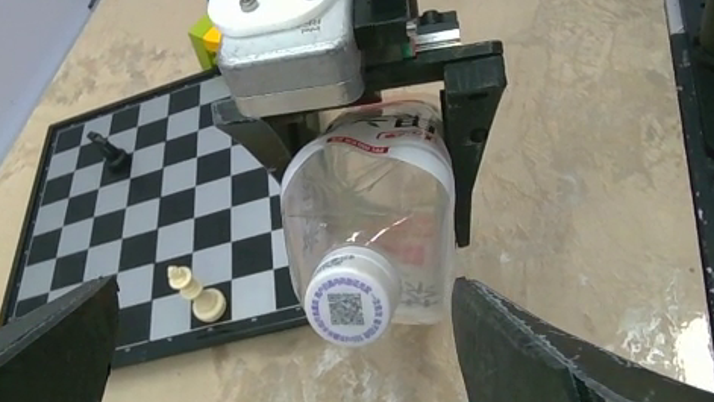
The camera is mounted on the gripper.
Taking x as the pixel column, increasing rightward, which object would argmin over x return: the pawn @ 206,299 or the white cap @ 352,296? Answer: The pawn
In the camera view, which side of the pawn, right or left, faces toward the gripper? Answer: Right
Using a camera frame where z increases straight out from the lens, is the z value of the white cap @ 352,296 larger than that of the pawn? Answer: No
